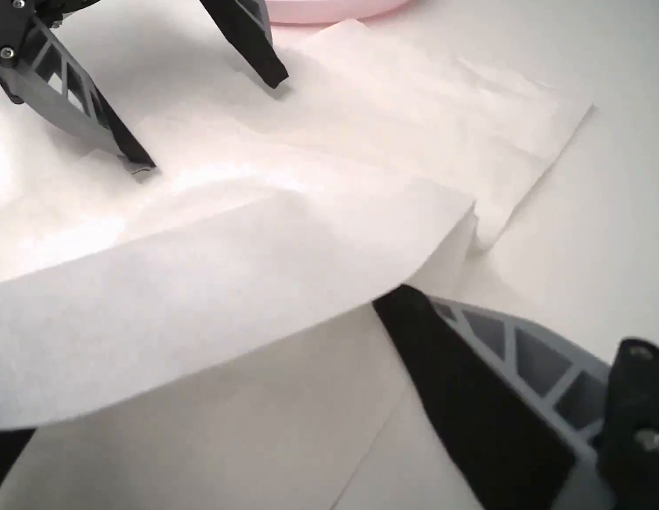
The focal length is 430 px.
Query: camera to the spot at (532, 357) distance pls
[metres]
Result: The spot at (532, 357) sits about 0.080 m away.
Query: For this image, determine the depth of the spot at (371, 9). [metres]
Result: Roughly 0.287 m.
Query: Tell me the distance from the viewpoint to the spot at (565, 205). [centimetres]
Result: I'd say 16.9 cm.
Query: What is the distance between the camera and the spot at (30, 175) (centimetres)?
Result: Depth: 17.1 cm.
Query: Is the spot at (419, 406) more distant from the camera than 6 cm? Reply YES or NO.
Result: YES
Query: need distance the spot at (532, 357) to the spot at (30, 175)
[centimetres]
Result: 20.2 cm or so.
